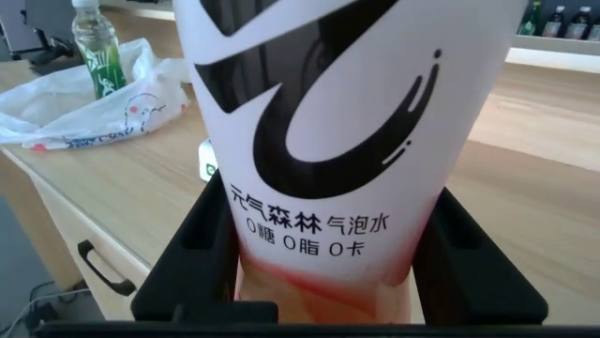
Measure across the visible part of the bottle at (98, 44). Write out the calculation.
Real size ~ 6.6 cm
Endpoints: (81, 51), (116, 38)
Apparent size = sqrt((116 - 81)**2 + (51 - 38)**2) = 37 px
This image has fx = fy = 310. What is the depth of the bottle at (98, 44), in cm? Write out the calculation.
Distance from the camera = focal length * real size / apparent size = 310 * 6.6 / 37 = 55.3 cm
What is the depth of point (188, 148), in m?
0.516
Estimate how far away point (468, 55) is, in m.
0.051
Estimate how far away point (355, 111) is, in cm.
5.3
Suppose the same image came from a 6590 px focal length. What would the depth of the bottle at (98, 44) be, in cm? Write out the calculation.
Distance from the camera = focal length * real size / apparent size = 6590 * 6.6 / 37 = 1175.5 cm
